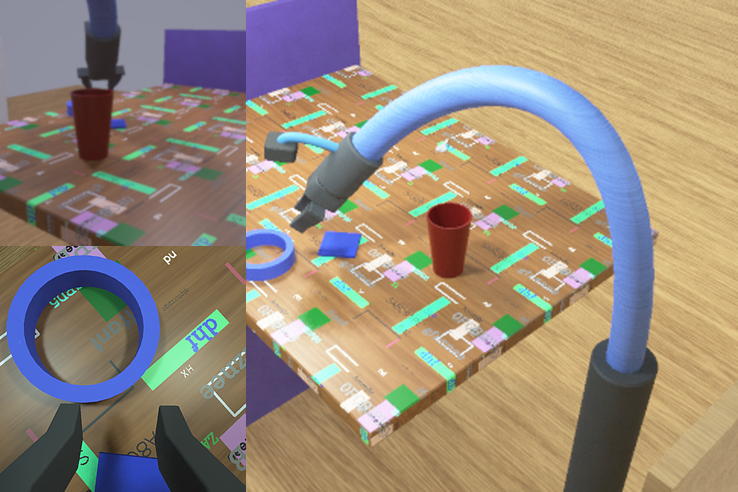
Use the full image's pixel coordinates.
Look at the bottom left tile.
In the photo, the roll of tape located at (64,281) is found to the left of the gripper.
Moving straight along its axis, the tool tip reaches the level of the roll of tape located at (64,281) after 95 millimetres.
